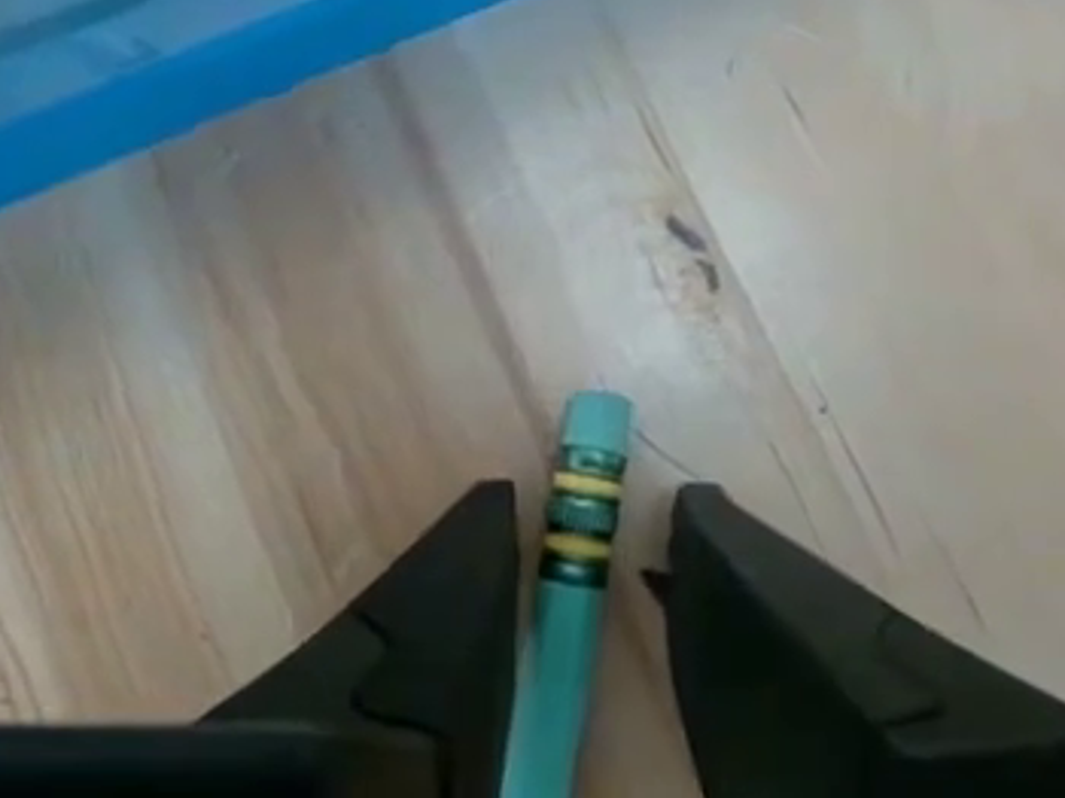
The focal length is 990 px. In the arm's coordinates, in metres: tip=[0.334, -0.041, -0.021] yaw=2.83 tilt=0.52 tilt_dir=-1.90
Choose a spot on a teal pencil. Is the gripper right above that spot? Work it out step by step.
Teal pencil: at (567, 628)
Going straight down, the gripper lands at: (594, 524)
Offset right in the image ~ -0.004 m
Offset up in the image ~ -0.010 m
Image right, in the arm's axes = (cos(yaw), sin(yaw)) = (cos(2.83), sin(2.83)) = (-0.952, 0.307)
Image up, in the arm's axes = (-sin(yaw), cos(yaw)) = (-0.307, -0.952)
Move = offset right * image right + offset up * image up = -0.004 * (-0.952, 0.307) + (-0.010) * (-0.307, -0.952) = (0.007, 0.008) m
Goal = tip + move = (0.334, -0.041) + (0.007, 0.008) = (0.341, -0.033) m
Distance to move = sqrt(0.007**2 + 0.008**2) = 0.011 m
Lined up (within 0.02 m)? 0.011 < 0.02, so yes
